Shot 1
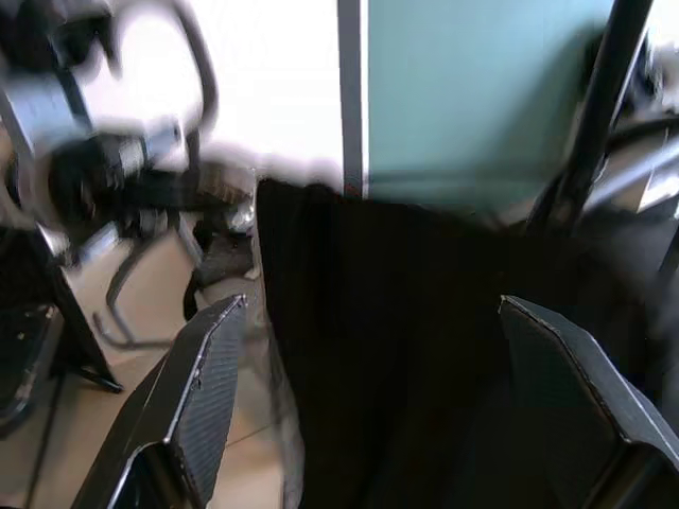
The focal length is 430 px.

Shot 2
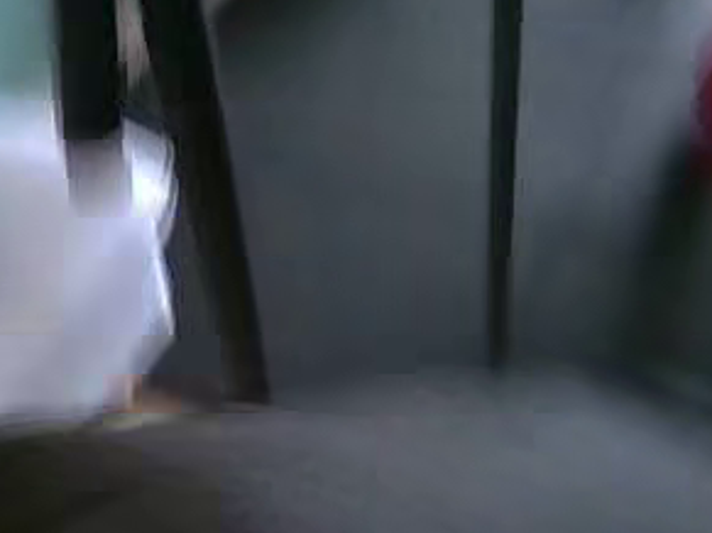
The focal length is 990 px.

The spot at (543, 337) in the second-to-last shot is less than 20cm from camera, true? yes
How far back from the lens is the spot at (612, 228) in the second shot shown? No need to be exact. about 127cm
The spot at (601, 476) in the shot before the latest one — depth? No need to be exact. about 7cm
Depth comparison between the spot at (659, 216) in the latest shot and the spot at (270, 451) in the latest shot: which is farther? the spot at (659, 216) in the latest shot
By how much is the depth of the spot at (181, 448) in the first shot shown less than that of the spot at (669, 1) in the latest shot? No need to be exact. 156cm
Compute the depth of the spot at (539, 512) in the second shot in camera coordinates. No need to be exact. about 12cm
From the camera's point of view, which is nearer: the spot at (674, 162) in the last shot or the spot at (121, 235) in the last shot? the spot at (121, 235) in the last shot
